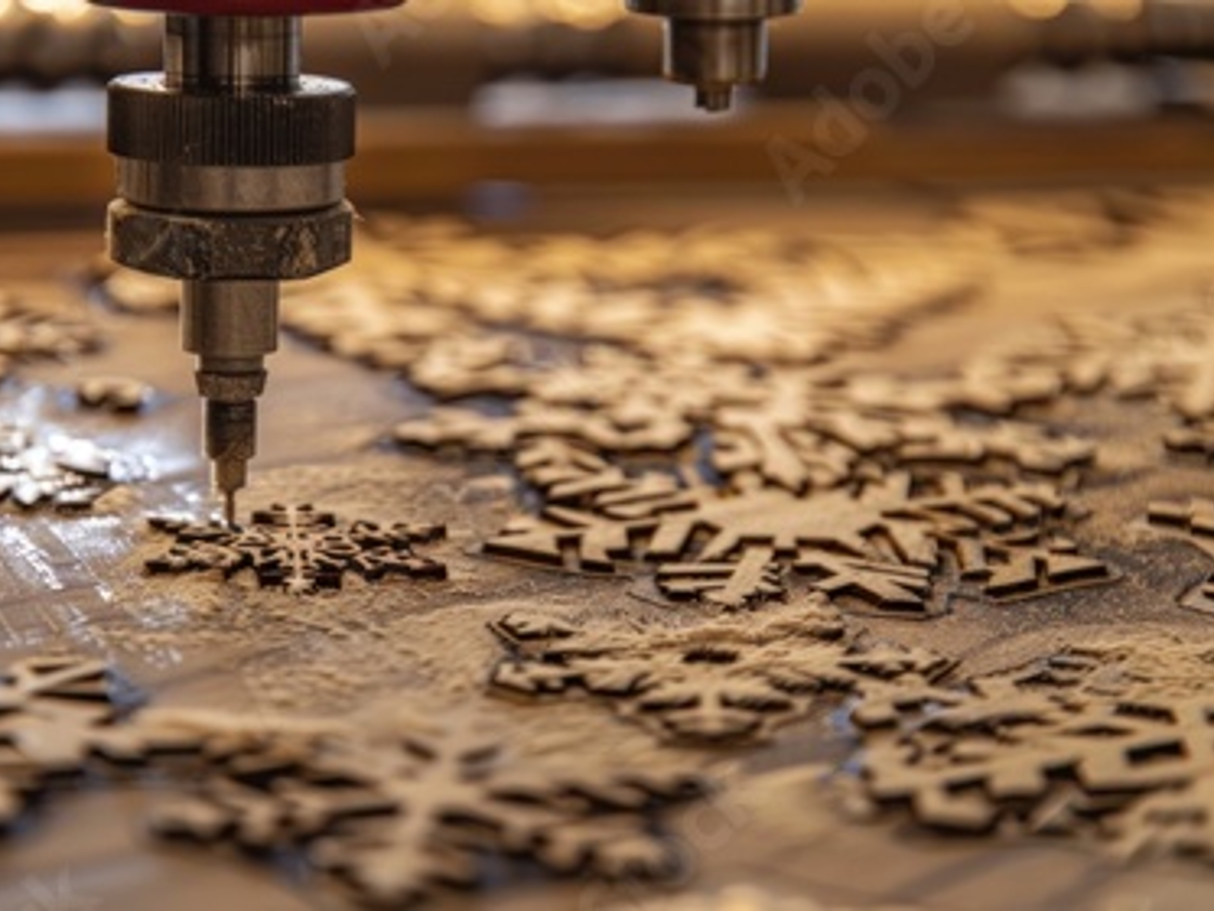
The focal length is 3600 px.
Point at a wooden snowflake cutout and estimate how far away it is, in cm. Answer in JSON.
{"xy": [799, 535], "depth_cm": 64.2}
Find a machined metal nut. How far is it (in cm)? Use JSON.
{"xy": [229, 242], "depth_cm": 56.9}
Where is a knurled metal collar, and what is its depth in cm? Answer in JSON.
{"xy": [232, 125], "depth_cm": 56.5}
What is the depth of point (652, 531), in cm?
64.3
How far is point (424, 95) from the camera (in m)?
0.95
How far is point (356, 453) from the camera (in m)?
0.68
